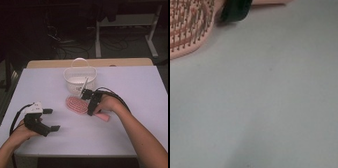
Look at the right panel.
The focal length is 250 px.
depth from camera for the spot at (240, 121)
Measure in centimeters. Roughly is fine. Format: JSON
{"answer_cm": 18}
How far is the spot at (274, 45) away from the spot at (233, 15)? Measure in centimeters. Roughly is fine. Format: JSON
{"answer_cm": 5}
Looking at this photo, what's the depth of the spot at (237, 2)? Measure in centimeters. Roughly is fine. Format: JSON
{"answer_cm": 22}
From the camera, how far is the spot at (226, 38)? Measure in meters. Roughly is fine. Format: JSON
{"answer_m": 0.23}
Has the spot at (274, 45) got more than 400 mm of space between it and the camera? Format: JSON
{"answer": false}
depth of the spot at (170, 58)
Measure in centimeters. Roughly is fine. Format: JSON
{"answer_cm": 19}
